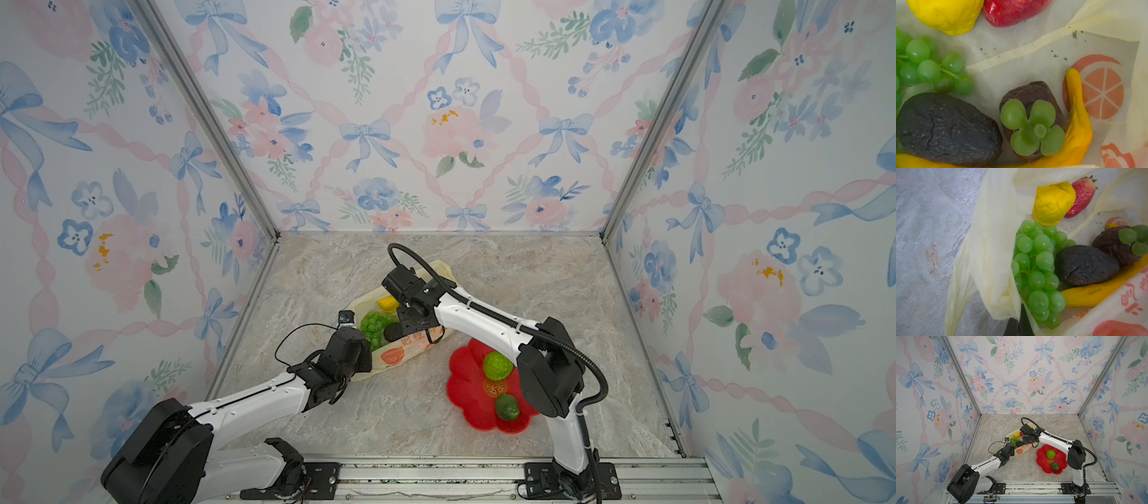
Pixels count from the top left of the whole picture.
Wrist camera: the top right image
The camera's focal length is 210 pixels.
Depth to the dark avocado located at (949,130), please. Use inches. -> 6.4 in
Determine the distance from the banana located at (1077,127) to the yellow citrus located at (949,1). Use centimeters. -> 13.8 cm
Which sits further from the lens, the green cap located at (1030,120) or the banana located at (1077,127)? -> the banana
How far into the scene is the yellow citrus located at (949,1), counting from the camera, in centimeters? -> 15.3 cm
